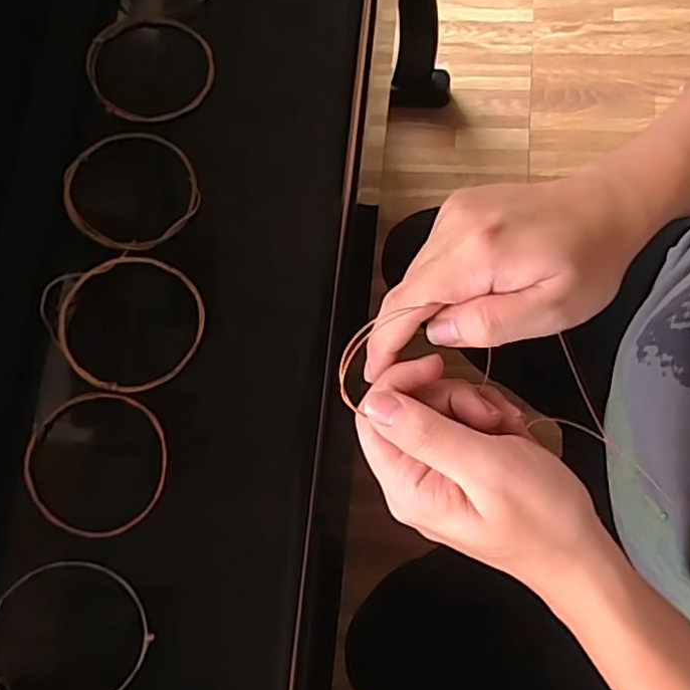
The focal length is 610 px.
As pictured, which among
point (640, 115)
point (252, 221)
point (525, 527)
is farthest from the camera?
point (640, 115)

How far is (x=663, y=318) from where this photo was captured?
15.03 inches

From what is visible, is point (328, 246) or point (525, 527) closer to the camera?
point (525, 527)

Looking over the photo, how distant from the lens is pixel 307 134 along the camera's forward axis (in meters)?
0.550

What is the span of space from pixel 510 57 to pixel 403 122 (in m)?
0.254

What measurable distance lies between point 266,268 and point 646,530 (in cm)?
41.6

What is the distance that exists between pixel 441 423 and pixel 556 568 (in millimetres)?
73

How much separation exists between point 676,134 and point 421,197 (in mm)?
888

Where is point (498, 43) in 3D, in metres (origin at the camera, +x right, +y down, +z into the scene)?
(0.314, -0.606, 1.192)

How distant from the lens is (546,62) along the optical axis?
1.168 m

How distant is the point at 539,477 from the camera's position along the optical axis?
23.0cm

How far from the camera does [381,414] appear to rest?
0.246 m

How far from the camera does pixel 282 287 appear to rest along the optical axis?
629mm

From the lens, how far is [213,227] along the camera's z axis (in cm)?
58.4

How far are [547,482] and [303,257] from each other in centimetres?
43.6

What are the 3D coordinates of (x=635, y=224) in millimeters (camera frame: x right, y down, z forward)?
(132, -55, 261)

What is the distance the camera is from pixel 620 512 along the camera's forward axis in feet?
1.319

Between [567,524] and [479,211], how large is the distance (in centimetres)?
13.2

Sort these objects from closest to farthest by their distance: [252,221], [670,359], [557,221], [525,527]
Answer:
[525,527], [557,221], [670,359], [252,221]

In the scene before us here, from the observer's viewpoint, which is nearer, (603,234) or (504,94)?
(603,234)

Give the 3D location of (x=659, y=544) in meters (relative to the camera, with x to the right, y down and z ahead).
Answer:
(0.194, 0.123, 0.353)

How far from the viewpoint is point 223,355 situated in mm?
630

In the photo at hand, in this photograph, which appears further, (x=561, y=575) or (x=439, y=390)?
(x=439, y=390)
